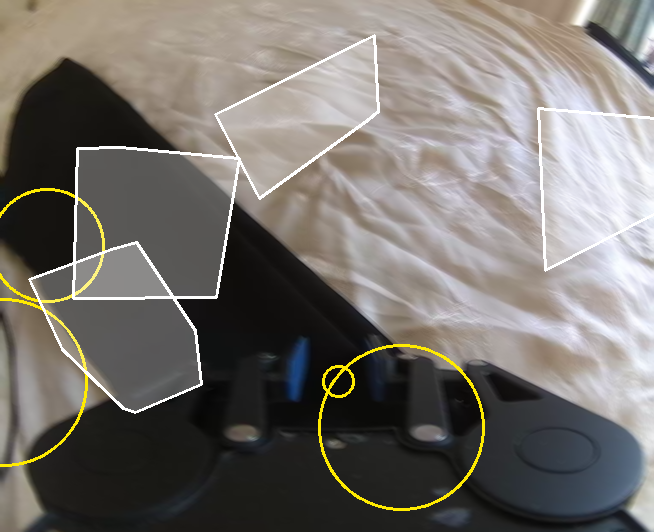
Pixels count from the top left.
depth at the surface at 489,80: 13 in
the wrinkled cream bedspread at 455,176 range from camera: 9 in
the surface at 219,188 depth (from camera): 8 in
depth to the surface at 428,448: 2 in
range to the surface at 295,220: 8 in
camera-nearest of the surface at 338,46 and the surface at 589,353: The surface at 589,353
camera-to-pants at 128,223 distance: 7 in
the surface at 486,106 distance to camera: 12 in
